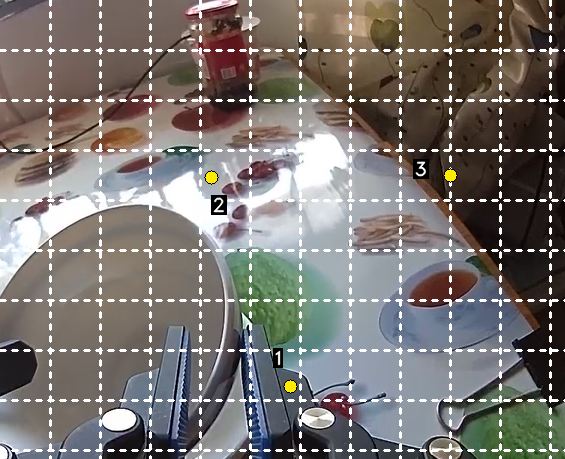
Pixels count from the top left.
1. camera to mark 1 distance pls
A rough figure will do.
93 mm from the camera.
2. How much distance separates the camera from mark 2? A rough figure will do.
Its depth is about 399 mm.
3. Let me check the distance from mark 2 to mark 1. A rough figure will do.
Close to 326 mm.
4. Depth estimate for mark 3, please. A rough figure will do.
It's roughly 556 mm from the lens.
